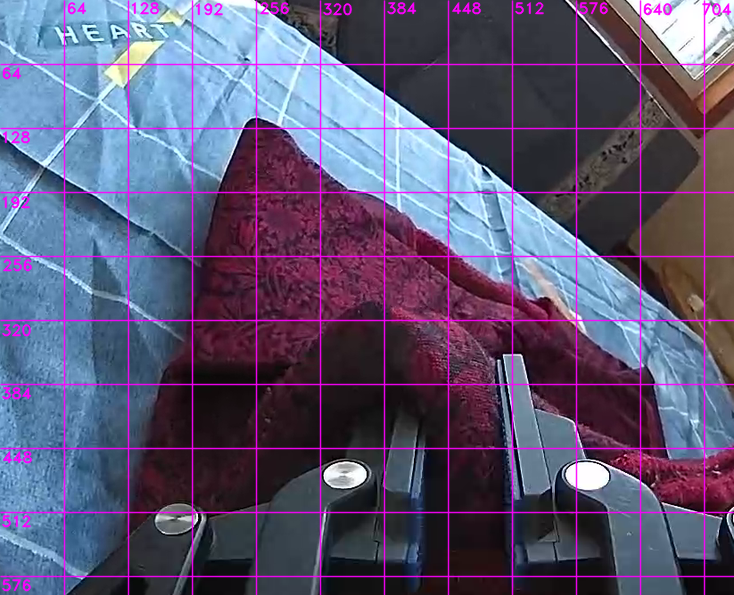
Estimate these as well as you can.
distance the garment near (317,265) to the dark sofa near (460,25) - 117.3cm.
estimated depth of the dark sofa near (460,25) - 123.5cm.
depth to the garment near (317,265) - 29.6cm.
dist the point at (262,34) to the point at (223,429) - 42.5cm.
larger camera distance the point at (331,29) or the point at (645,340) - The point at (331,29).
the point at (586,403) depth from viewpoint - 42.8cm.
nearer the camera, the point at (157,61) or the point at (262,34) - The point at (157,61).
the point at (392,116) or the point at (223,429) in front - The point at (223,429).
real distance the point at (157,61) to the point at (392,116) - 29.4cm.
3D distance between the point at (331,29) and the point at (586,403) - 109.9cm.
